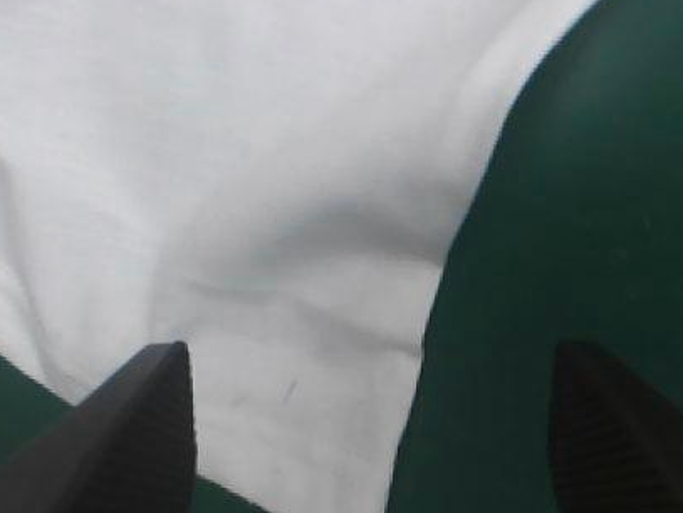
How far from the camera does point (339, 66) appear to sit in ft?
0.511

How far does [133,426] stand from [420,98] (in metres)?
0.081

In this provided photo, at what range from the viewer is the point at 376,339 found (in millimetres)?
175

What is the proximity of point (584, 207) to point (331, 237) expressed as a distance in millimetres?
50

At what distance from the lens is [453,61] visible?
146 mm

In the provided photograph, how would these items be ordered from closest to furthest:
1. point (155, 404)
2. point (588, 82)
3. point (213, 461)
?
point (155, 404), point (588, 82), point (213, 461)

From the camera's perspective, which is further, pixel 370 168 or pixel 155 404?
pixel 370 168

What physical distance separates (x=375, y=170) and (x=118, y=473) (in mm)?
83

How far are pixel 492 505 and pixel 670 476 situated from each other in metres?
0.098

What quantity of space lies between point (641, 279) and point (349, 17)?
0.236 feet

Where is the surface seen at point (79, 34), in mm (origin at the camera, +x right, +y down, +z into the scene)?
(-58, -49, 180)

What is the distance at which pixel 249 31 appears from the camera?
0.162m

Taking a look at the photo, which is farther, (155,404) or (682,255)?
(682,255)

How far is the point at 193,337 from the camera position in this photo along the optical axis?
7.57 inches

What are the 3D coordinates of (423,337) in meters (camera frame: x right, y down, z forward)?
(0.017, 0.017, 0.172)

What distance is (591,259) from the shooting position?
0.503 ft

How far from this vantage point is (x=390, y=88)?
0.500 feet

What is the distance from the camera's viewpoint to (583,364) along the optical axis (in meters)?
0.110

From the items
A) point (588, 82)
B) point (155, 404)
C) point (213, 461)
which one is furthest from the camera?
point (213, 461)

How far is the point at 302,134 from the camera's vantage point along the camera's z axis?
16.4 cm

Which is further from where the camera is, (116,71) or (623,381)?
(116,71)

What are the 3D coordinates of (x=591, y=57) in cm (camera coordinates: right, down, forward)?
(4.4, -3.5, 14.3)
